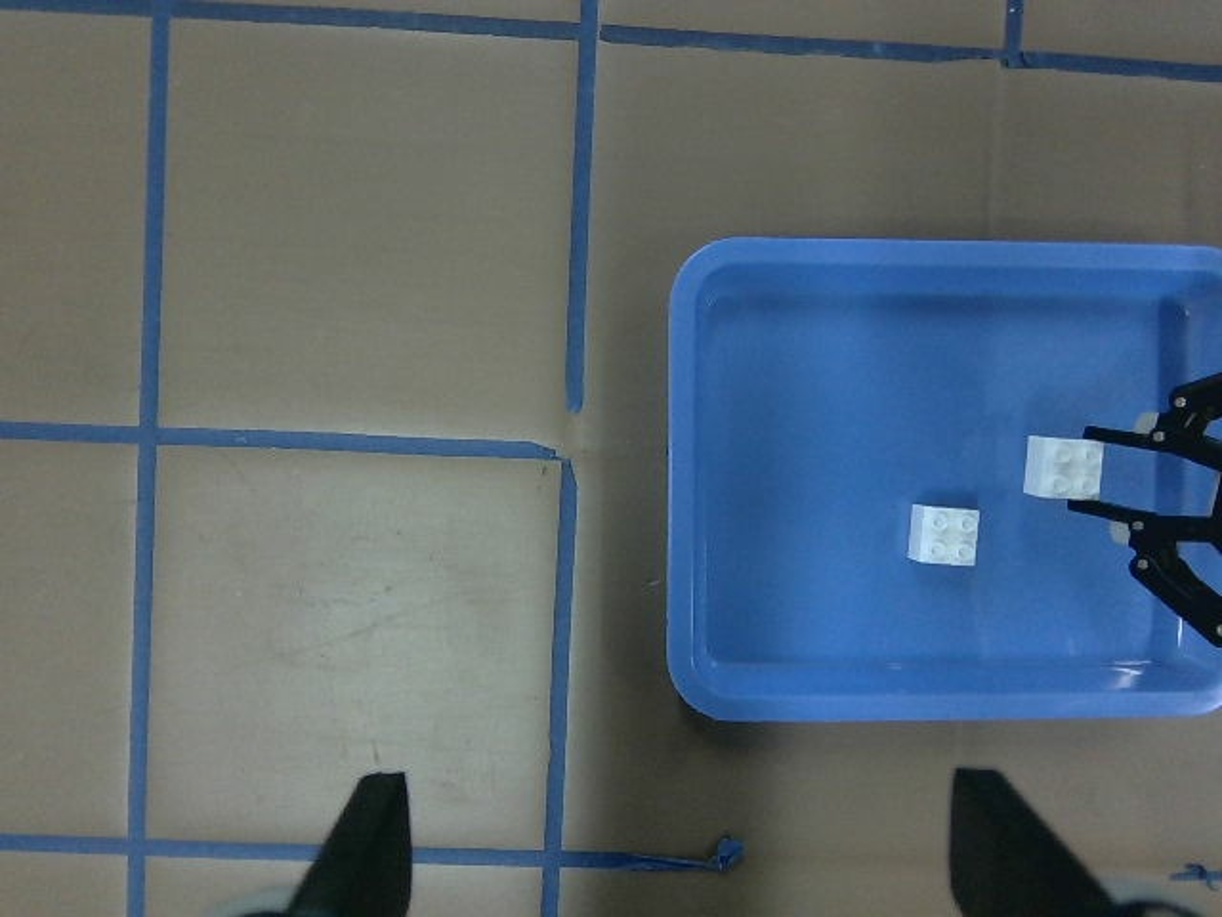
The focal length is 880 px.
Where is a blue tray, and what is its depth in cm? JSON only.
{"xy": [860, 381], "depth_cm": 51.6}
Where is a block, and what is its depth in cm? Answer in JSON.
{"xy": [944, 533], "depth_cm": 49.9}
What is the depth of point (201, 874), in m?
0.51
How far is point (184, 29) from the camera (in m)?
0.50
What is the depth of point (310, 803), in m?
0.52
